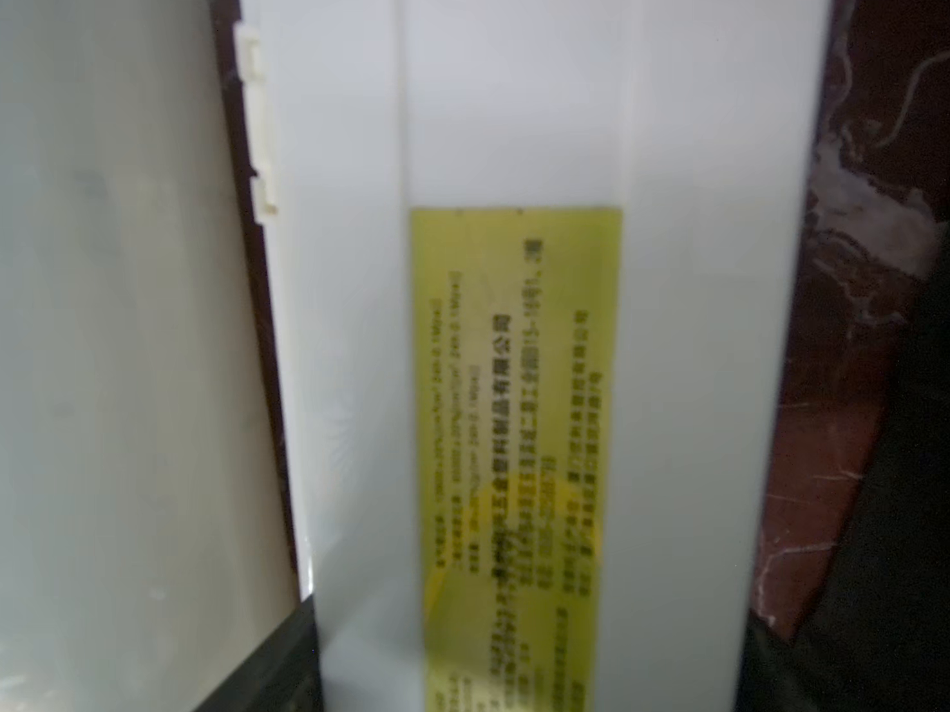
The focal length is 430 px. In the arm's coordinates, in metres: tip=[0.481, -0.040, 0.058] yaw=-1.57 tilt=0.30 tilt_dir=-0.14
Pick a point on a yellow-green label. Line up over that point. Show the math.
Yellow-green label: pixel (513, 273)
Where the gripper would land: (520, 607)
Gap right in the picture ≈ -0.003 m
Gap up in the picture ≈ 0.066 m
Picture right, in the arm's axes = (cos(yaw), sin(yaw)) = (cos(-1.57), sin(-1.57)) = (0.001, -1.000)
Picture up, in the arm's axes = (-sin(yaw), cos(yaw)) = (1.000, 0.001)
Move = gap right * picture right + gap up * picture up = -0.003 * (0.001, -1.000) + 0.066 * (1.000, 0.001) = (0.066, 0.003) m
New position = tip + move = (0.481, -0.040) + (0.066, 0.003) = (0.547, -0.037) m
Length of the move = sqrt(0.066^2 + 0.003^2) = 0.066 m
Lined up before the move (within 0.02 m)? 0.066 >= 0.02, so no
